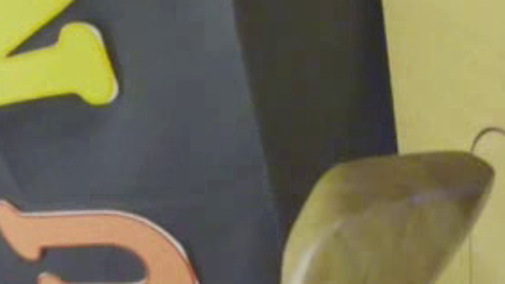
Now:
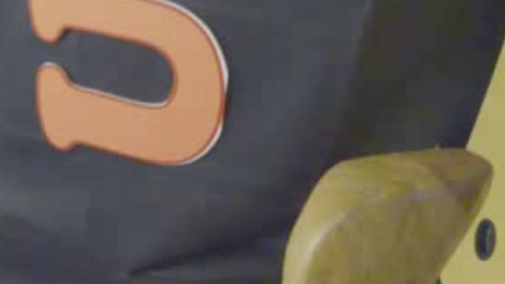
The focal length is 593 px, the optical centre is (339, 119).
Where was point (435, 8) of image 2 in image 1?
[331, 143]
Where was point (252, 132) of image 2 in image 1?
[224, 281]
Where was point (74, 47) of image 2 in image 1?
[55, 259]
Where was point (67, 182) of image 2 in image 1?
out of view
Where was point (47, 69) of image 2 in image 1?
[44, 278]
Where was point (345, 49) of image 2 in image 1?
[271, 200]
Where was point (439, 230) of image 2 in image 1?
on the gripper
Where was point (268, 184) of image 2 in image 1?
out of view
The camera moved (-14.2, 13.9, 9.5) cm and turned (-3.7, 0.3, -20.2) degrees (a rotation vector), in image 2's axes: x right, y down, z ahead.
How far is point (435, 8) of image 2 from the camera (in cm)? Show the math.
Match in image 1: (331, 143)
Lens distortion: too large to triangulate
Depth by eye ≈ 73.8 cm
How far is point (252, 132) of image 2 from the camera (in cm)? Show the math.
Match in image 1: (224, 281)
Lens distortion: too large to triangulate
Depth by eye ≈ 83.1 cm
